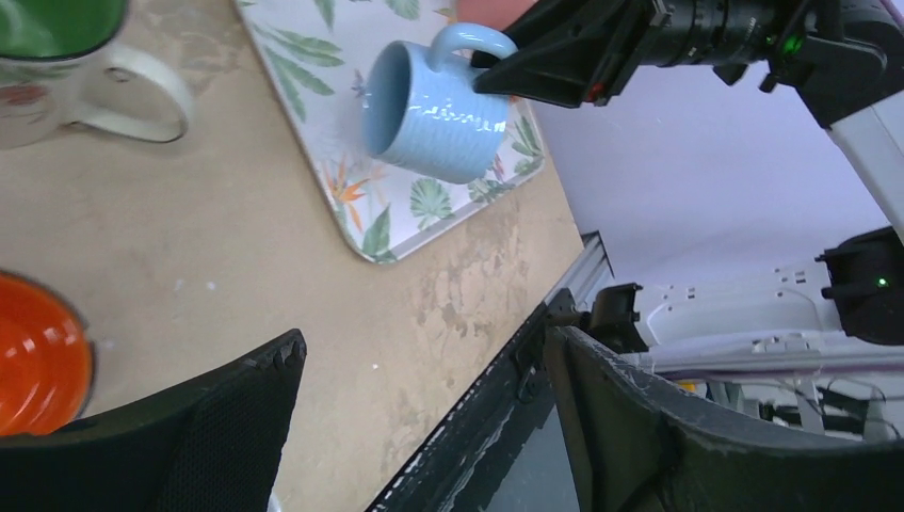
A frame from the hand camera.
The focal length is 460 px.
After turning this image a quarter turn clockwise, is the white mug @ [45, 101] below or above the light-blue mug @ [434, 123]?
above

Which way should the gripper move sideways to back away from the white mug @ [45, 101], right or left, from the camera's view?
right

